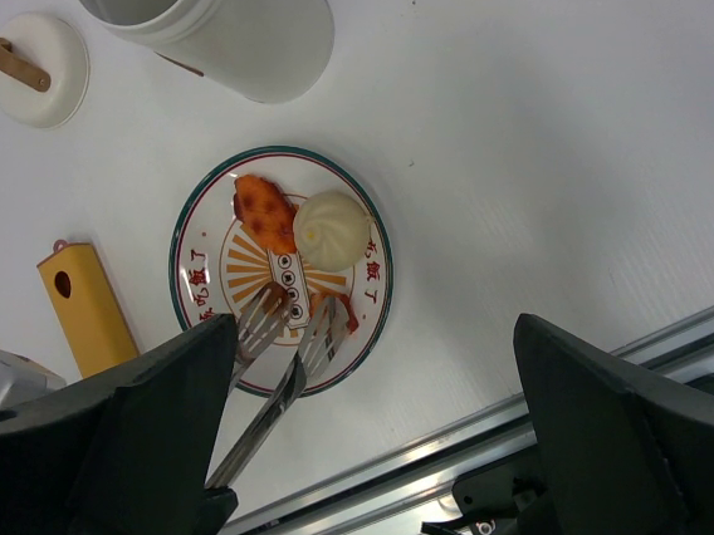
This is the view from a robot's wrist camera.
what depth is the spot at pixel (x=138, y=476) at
9.2 cm
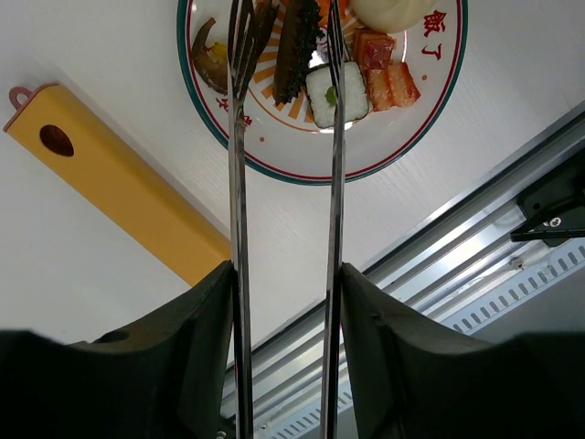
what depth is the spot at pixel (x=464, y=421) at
5.1 cm
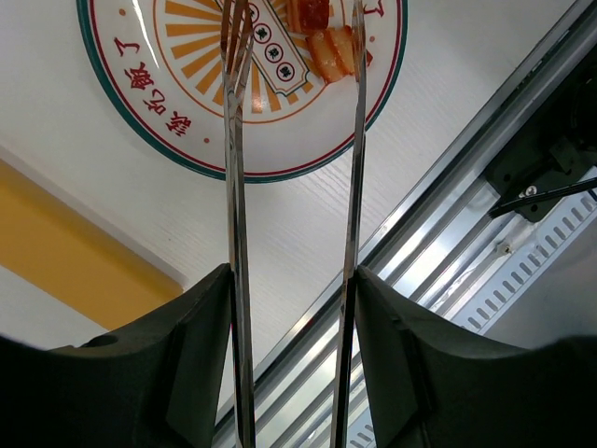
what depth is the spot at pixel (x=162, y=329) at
8.2 cm
